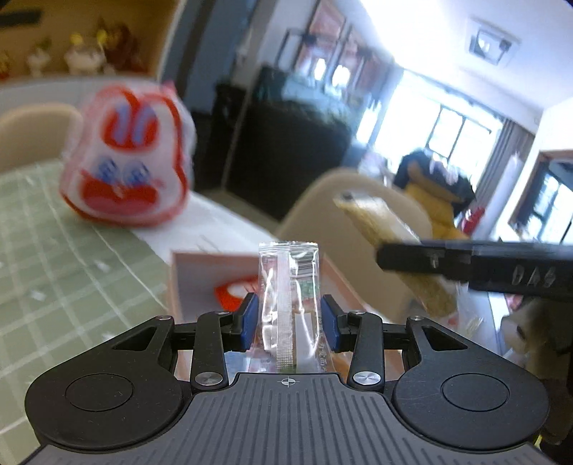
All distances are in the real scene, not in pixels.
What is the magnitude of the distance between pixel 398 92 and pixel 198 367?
15.495ft

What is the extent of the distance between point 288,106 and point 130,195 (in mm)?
1928

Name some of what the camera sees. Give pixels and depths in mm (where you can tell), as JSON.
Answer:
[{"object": "clear-wrapped snack", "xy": [289, 286]}, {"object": "pink box", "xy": [201, 279], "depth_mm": 285}]

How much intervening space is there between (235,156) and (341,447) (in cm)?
243.5

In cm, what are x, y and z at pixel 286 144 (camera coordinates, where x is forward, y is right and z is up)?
(202.1, -0.6, 72.1)

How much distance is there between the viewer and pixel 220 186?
243.4 cm

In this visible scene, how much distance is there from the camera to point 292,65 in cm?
219.9

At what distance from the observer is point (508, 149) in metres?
3.074

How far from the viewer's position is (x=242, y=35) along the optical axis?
6.035 ft

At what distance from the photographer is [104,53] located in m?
0.841

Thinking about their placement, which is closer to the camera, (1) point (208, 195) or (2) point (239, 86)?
(2) point (239, 86)

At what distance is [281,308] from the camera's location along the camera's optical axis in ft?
0.424

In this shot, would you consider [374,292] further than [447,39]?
No

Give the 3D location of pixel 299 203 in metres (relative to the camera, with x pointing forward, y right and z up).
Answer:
(0.754, 0.035, 0.092)

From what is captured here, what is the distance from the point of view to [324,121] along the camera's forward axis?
1.866 meters

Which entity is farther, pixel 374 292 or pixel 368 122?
pixel 368 122

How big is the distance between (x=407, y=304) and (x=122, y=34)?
1.742 metres

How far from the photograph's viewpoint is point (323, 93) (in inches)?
77.72
